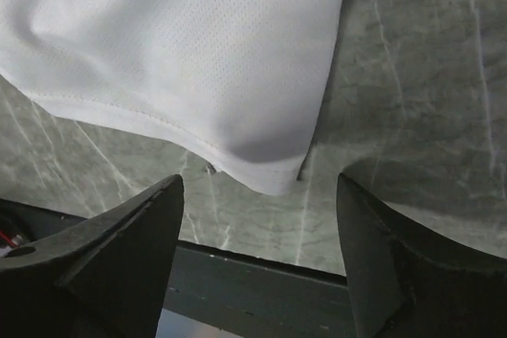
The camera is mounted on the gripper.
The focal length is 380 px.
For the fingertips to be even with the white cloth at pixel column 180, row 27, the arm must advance 0.030 m.
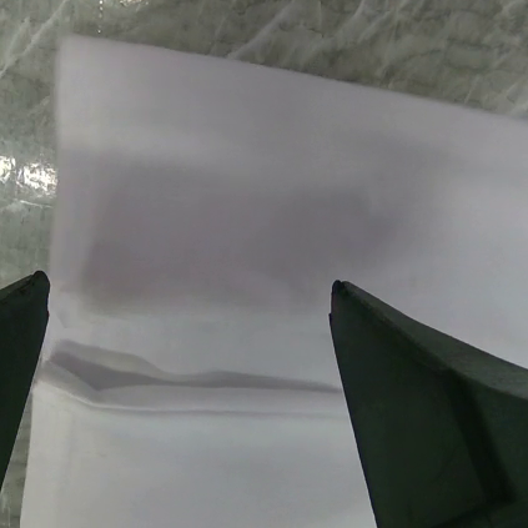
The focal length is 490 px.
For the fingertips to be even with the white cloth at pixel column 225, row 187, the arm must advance 0.049 m.
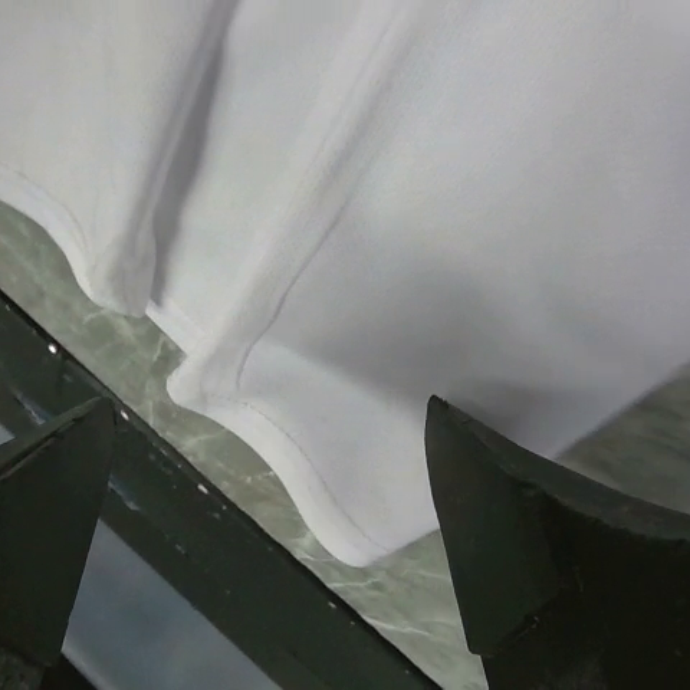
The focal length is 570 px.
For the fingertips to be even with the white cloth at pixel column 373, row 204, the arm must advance 0.037 m.
